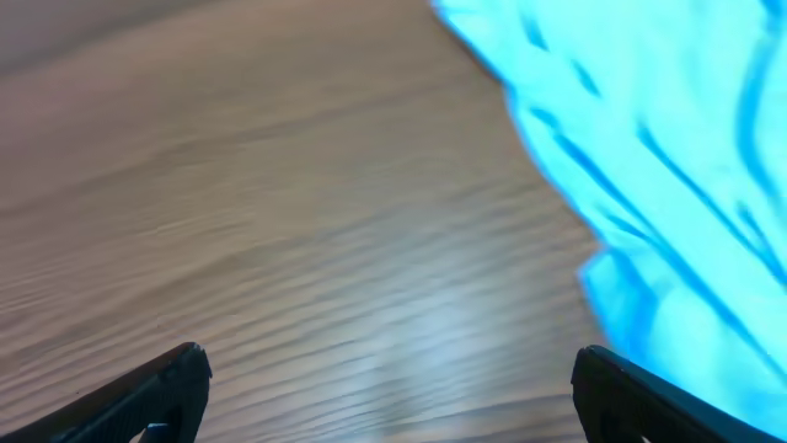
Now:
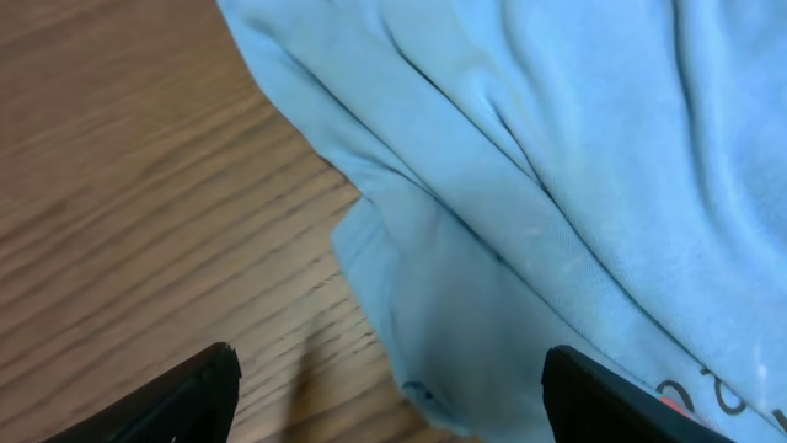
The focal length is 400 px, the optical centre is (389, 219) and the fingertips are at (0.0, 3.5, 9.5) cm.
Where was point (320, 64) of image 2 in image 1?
[589, 149]
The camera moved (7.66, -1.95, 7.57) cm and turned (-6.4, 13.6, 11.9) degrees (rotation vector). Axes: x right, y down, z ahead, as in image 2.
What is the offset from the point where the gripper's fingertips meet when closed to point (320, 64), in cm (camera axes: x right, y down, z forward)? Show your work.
In image 1: (589, 149)
Lens distortion: small
Without the rotation = (589, 149) rotated by (6.4, -13.6, -11.9) degrees = (464, 81)
Disparity in x = 464 − 320 = 144 px
Pixels from centre = 464 − 389 = 75 px
Depth = (focal length × move right − pixels from centre × move ahead) / disparity = (400 × 7.66 − 75 × 7.57) / 144 = (3064 − 567.75) / 144 = 2496.25 / 144 = 17.3 cm
Right of the camera = (x − centre x) × depth / focal length = (320 − 389) × 17.3 / 400 = -3.0 cm
Down from the camera = (y − centre y) × depth / focal length = (64 − 219) × 17.3 / 400 = -6.7 cm
Offset = (right, down, depth) − fingertips = (-3.0, -6.7, 17.3) − (0.0, 3.5, 9.5) = (-3.0, -10.2, 7.8) cm
Would closing now pinch that exact spot? no
